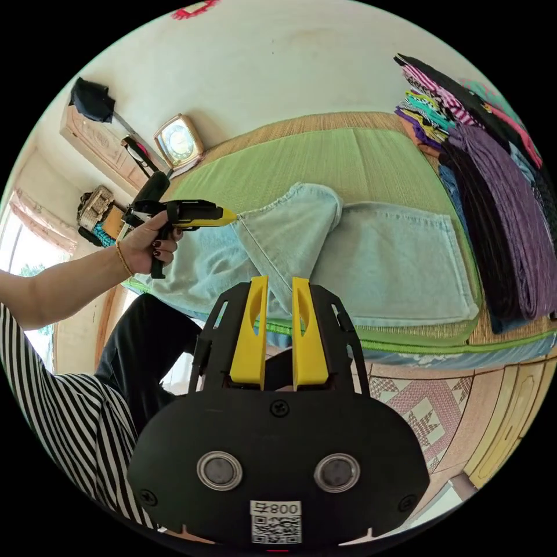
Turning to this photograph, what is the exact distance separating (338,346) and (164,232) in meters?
0.278

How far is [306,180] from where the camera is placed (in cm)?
39.6

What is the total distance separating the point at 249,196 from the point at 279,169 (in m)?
0.140

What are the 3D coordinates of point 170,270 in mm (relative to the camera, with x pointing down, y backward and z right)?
(-36, -386, -298)

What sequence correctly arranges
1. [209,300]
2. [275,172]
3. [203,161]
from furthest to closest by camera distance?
1. [203,161]
2. [275,172]
3. [209,300]

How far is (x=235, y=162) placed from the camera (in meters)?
0.574

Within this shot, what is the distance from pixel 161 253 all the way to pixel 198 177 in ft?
2.271

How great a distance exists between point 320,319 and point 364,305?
180 millimetres

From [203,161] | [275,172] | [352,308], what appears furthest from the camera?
[203,161]

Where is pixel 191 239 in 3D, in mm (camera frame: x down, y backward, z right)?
(-124, -412, -252)

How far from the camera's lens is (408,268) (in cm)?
22.3

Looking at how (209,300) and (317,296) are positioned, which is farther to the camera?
(209,300)

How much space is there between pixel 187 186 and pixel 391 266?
928 millimetres

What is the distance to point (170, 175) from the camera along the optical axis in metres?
0.842

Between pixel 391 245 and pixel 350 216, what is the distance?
0.098 meters

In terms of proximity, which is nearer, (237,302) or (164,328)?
(237,302)

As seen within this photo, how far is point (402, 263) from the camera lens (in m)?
0.229

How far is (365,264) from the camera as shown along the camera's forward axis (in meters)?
0.251

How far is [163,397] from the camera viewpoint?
28.2 centimetres

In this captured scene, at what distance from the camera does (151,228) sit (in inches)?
7.59

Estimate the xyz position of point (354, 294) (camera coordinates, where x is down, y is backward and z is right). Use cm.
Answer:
(1.6, -24.0, 11.7)

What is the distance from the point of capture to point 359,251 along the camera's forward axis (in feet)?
0.861
